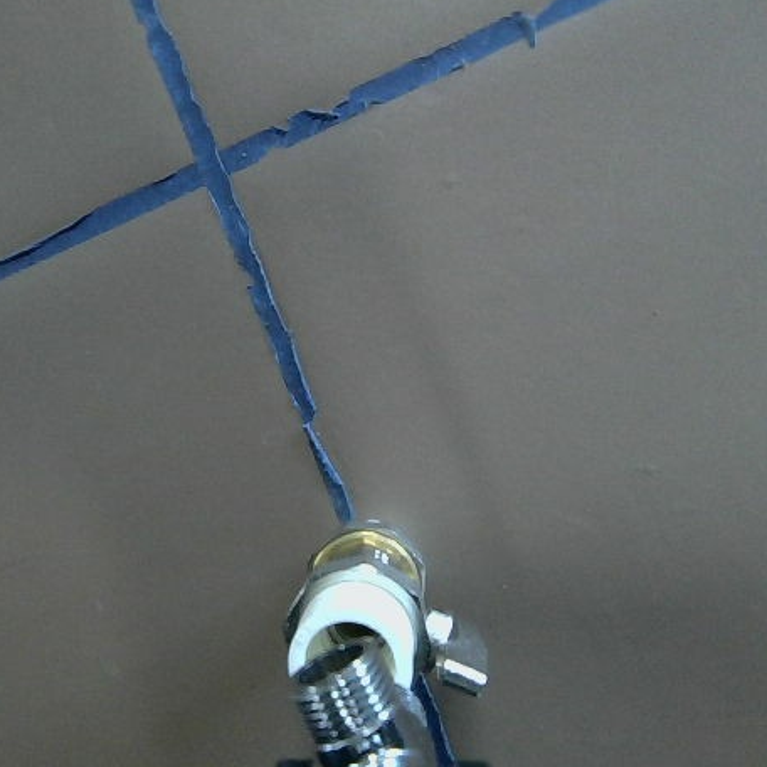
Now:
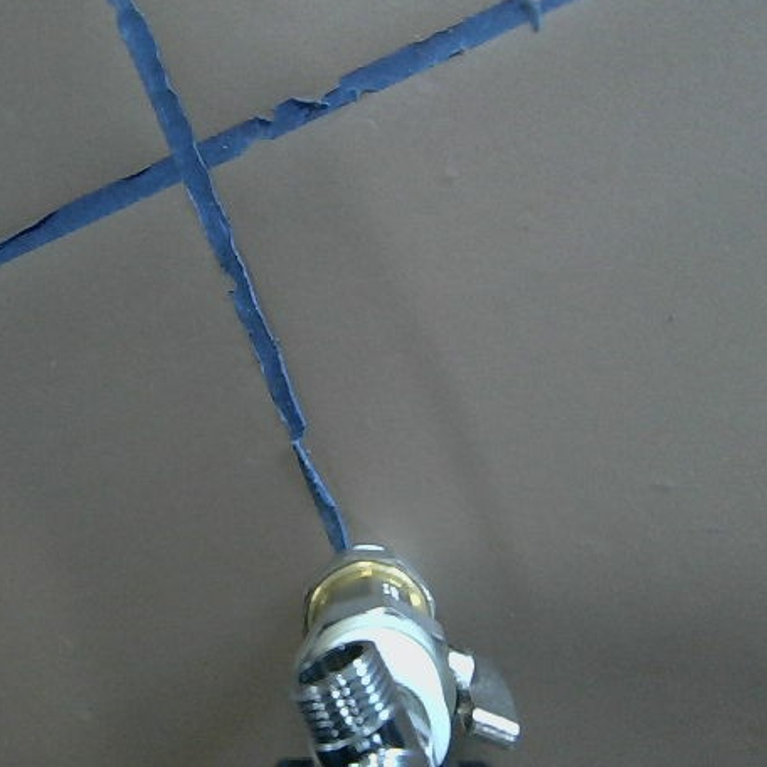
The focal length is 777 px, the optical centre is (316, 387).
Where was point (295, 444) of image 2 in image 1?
[306, 427]
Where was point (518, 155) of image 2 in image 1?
[514, 162]
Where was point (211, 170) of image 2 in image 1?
[231, 176]
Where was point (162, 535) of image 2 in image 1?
[185, 509]
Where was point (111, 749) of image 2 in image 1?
[139, 702]
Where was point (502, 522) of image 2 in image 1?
[495, 500]
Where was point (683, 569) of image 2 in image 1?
[664, 546]
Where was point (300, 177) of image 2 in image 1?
[312, 182]
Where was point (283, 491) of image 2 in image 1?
[295, 470]
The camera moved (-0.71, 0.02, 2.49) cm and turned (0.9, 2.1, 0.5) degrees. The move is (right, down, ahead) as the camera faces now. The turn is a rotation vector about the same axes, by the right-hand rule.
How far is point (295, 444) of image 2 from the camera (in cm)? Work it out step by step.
Match in image 1: (306, 427)
Lens distortion: small
With the camera's turn undone = (306, 427) rotated by (-0.9, -2.1, -0.5) degrees = (278, 440)
Shift in x = 278 - 295 = -17 px
Pixels from centre = 278 - 316 = -38 px
Depth = (focal length × move right - pixels from centre × move ahead) / shift = (777 × (-0.71) - (-38) × 2.49) / (-17) = (-551.67 - (-94.62)) / (-17) = -457.05 / (-17) = 26.9 cm
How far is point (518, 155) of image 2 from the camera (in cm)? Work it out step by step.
Match in image 1: (514, 162)
Lens distortion: small
With the camera's turn undone = (514, 162) rotated by (-0.9, -2.1, -0.5) degrees = (481, 175)
Shift in x = 481 - 518 = -37 px
Pixels from centre = 481 - 316 = 165 px
Depth = (focal length × move right - pixels from centre × move ahead) / shift = (777 × (-0.71) - 165 × 2.49) / (-37) = (-551.67 - 410.85) / (-37) = -962.52 / (-37) = 26.0 cm
